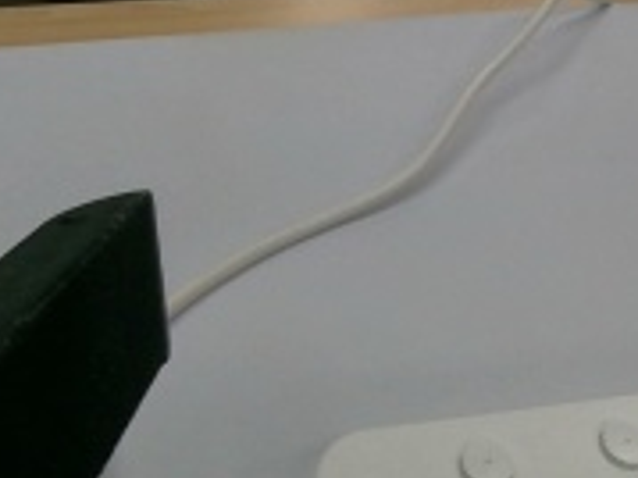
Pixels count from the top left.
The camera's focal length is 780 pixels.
Depth estimate for the spot at pixel [197, 294], please.
A) 177 millimeters B) 469 millimeters C) 764 millimeters D) 288 millimeters
Answer: D
which is deeper the spot at pixel [90, 326] or the spot at pixel [23, 137]
A) the spot at pixel [23, 137] B) the spot at pixel [90, 326]
Answer: A
depth of the spot at pixel [468, 119]
A) 397 millimeters B) 843 millimeters
Answer: A
Range to the spot at pixel [604, 183]?
A) 362 millimeters B) 218 millimeters
Answer: A
Could you estimate how far the spot at pixel [201, 19] is from the camera?
A) 497 millimeters B) 809 millimeters C) 305 millimeters
Answer: A
